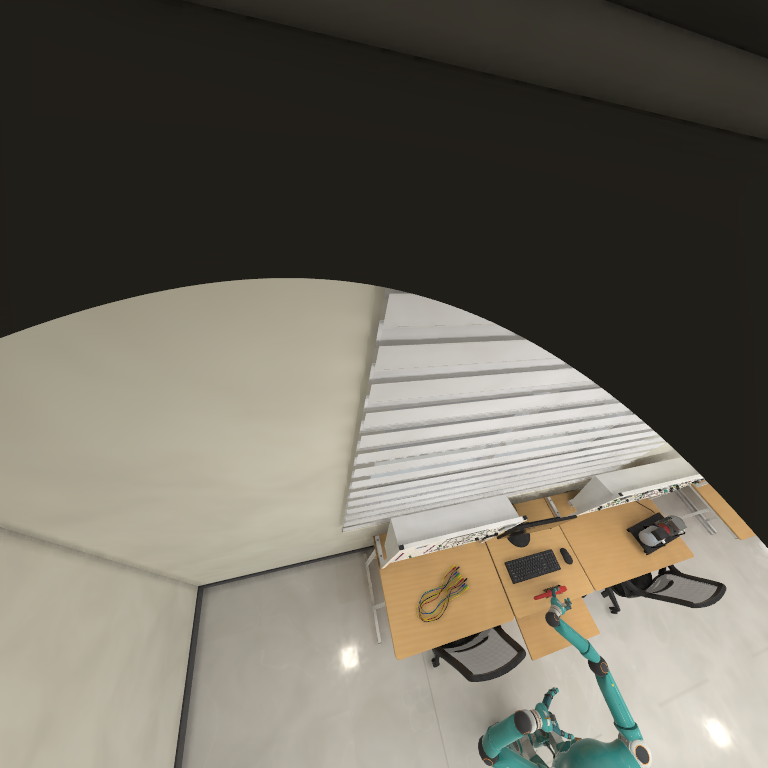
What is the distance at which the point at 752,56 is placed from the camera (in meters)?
0.652

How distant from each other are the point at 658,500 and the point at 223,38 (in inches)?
199.10

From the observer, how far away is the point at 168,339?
1.675 feet

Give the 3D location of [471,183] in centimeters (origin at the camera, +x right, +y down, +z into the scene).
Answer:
(1.2, -2.7, 3.8)

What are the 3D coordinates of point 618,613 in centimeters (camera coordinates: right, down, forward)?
(217.9, 213.2, 267.2)

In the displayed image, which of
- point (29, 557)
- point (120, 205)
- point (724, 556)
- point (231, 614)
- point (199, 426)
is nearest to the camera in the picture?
point (120, 205)

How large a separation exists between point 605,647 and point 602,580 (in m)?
0.951

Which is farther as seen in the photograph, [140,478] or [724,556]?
[724,556]

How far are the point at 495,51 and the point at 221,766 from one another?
349.9 cm

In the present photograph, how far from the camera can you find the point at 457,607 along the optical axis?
188.8cm

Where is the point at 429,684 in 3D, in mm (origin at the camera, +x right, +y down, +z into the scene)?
(344, 2274, 2176)

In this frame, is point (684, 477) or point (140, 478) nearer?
point (140, 478)

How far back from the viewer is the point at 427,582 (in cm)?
195.1

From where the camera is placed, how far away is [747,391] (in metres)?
0.018

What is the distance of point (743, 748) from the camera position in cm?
222.4

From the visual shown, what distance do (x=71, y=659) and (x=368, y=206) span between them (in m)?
1.903

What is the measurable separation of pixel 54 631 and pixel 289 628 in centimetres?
166.0

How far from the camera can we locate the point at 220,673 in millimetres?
2045

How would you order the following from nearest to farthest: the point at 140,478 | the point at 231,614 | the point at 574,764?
the point at 140,478 → the point at 574,764 → the point at 231,614

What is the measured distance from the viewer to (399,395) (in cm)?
71.2

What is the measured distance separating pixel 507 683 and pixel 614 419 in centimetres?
241.3

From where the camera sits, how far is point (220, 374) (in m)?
0.602
